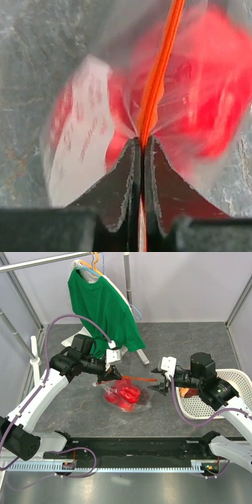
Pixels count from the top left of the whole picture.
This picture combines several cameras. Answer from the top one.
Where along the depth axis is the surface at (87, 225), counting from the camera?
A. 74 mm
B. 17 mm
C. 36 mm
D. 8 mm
C
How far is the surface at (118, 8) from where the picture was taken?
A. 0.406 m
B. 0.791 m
A
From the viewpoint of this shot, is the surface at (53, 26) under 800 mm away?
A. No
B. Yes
B
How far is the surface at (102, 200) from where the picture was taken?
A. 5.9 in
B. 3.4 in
B
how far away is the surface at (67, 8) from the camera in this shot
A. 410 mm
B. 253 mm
A
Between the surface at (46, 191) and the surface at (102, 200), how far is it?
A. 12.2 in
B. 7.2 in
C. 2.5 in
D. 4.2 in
A
